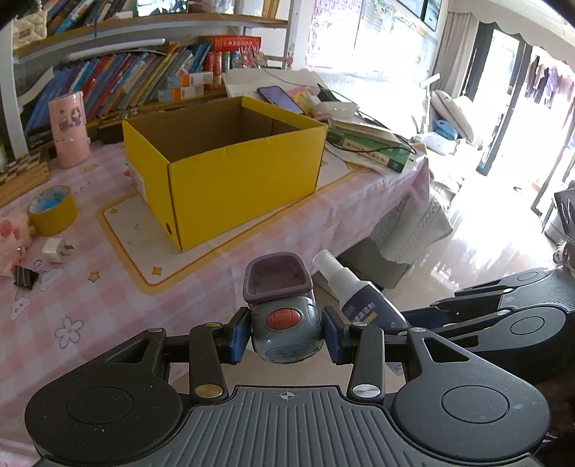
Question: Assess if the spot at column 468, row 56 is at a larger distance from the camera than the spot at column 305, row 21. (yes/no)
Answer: yes

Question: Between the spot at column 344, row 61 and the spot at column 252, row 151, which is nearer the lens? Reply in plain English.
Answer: The spot at column 252, row 151, by the look of it.

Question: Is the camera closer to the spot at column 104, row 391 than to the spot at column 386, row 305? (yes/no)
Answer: yes

